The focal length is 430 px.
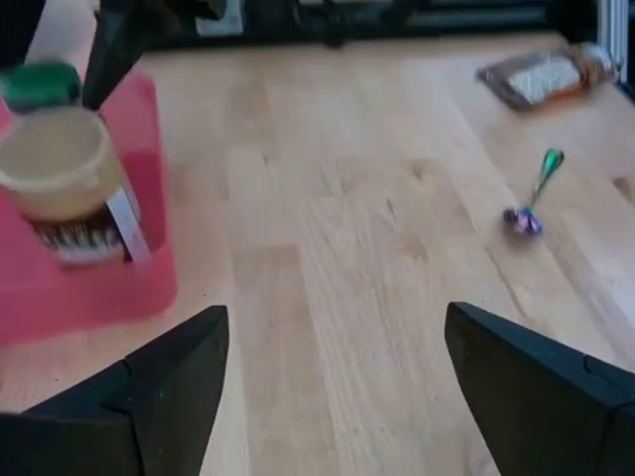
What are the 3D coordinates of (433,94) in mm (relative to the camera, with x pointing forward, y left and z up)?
(448, -118, 148)

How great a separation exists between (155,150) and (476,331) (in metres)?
0.307

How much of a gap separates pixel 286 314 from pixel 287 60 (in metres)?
0.313

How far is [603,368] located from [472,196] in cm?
30.5

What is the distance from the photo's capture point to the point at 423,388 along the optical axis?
10.14 inches

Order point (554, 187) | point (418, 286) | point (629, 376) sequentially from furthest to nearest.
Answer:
point (554, 187) → point (418, 286) → point (629, 376)

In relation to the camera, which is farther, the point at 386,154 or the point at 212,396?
the point at 386,154

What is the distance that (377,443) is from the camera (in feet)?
0.775

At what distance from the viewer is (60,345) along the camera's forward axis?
256 millimetres

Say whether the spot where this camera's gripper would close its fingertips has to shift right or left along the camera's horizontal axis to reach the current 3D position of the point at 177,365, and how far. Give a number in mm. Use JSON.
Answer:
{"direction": "left", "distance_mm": 28}

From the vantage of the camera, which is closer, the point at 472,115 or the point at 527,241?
the point at 527,241

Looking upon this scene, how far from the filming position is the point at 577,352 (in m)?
0.077

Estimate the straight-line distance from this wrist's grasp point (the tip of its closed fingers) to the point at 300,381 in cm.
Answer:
16.0

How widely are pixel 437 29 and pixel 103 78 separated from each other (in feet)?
1.329

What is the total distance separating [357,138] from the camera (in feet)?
1.305

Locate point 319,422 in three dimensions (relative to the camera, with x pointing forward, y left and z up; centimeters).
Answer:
(24.1, -0.1, -10.4)

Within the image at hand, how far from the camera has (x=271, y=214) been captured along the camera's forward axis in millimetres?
334

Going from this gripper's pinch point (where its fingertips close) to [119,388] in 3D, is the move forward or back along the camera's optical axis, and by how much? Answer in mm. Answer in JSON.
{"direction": "back", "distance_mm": 47}

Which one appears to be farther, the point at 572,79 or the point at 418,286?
the point at 572,79

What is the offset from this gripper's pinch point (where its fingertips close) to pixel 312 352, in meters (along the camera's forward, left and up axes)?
(0.157, 0.007, -0.051)

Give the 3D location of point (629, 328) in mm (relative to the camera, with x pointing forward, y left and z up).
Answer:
(292, -206, -60)

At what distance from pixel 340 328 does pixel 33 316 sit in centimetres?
18.2

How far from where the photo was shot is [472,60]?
495mm

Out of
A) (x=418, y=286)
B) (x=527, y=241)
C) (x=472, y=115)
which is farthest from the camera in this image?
(x=472, y=115)

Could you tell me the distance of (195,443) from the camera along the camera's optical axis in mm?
81

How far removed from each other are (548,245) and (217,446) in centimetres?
27.3

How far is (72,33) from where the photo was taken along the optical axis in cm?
38.5
